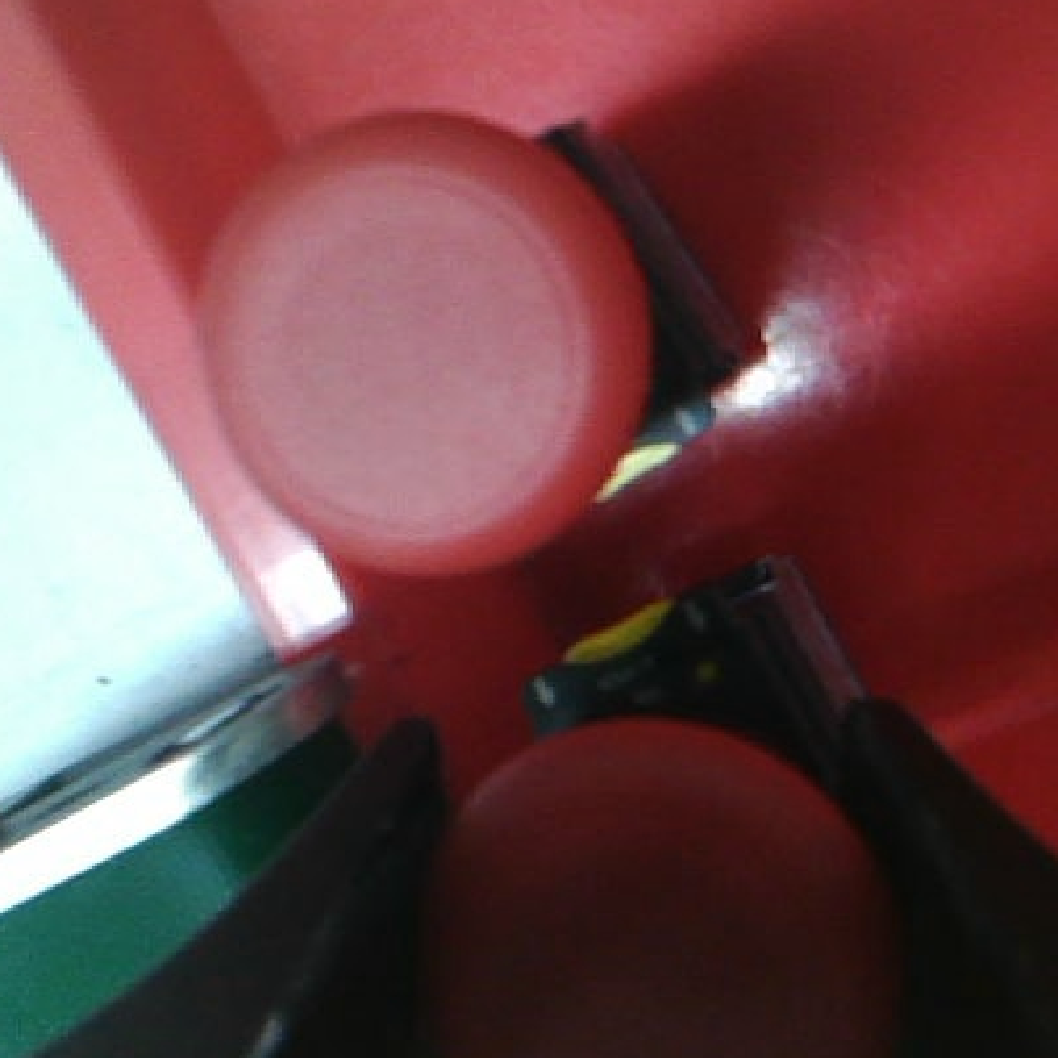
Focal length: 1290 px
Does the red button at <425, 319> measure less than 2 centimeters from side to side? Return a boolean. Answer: false
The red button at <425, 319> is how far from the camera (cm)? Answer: 10.6 centimeters
